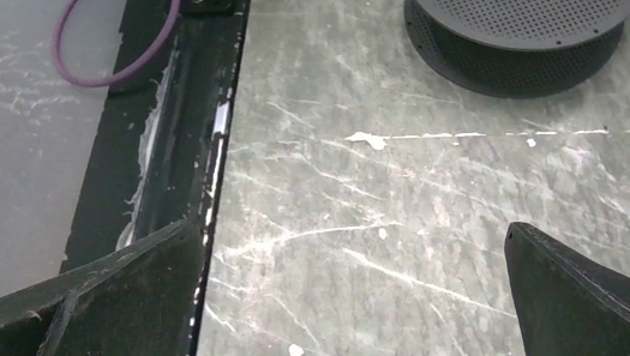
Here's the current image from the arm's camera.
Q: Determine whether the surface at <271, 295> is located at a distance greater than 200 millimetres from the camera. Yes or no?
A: yes
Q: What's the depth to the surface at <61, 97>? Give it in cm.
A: 51.2 centimetres
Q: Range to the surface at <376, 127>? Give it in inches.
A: 17.3 inches
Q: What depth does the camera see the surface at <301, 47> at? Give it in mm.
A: 491 millimetres
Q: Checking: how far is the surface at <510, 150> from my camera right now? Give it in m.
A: 0.408 metres
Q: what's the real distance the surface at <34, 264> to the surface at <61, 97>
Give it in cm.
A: 16.2 centimetres
